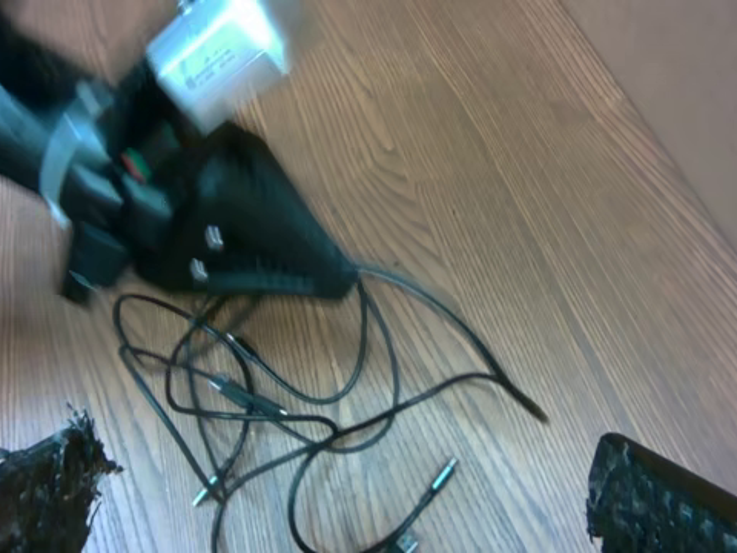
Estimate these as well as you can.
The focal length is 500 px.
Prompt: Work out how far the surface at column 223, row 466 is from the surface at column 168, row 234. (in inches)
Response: 11.3

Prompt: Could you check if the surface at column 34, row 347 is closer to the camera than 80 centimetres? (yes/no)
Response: yes

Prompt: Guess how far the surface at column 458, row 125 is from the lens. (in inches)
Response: 20.8

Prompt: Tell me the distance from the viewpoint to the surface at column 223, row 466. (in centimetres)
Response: 40.2

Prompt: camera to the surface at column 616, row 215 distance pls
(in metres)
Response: 0.479

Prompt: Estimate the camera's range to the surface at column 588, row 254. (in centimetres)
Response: 46.4

